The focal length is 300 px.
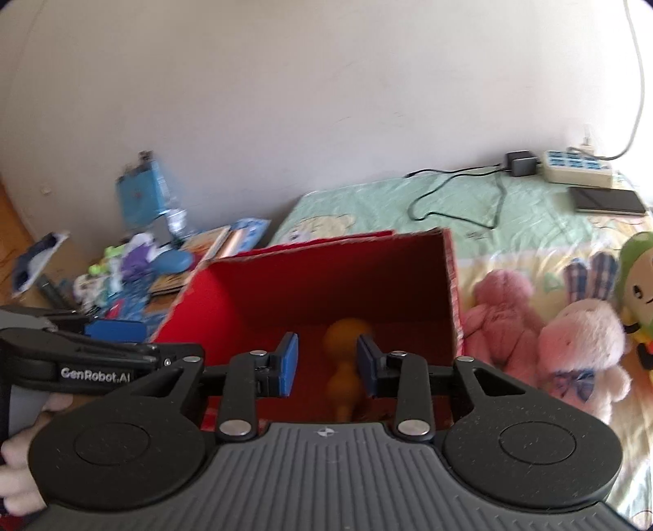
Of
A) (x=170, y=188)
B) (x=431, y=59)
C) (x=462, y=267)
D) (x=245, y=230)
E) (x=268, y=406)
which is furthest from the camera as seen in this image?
(x=170, y=188)

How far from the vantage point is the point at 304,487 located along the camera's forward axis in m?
0.04

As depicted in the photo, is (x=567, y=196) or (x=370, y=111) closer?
(x=567, y=196)

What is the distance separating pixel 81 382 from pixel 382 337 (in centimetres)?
31.0

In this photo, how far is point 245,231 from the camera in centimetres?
72.0

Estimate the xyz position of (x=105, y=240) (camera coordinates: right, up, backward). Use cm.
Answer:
(-105.1, 11.4, -117.0)

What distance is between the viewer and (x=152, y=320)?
0.56 metres

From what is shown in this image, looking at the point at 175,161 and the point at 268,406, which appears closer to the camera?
the point at 268,406

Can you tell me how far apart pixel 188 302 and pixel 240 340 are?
110 millimetres

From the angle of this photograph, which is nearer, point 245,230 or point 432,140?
point 432,140

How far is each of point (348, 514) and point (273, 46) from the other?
0.72 metres

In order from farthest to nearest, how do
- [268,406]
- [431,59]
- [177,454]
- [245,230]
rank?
[245,230] > [431,59] > [268,406] > [177,454]

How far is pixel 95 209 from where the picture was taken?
41.47 inches

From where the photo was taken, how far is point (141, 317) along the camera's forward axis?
0.59 m

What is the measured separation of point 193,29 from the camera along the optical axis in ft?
1.72

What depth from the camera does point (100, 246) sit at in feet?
3.99

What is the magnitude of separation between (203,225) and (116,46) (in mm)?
674

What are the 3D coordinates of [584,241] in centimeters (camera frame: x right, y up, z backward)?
(37.2, 3.5, -32.8)

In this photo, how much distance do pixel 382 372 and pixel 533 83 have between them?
65.0 cm

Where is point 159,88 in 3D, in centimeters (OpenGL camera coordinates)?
(-46.0, 48.3, -64.4)

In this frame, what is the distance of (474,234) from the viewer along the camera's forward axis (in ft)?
1.42

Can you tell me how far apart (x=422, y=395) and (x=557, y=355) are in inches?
7.45

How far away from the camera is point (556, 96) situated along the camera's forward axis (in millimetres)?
422
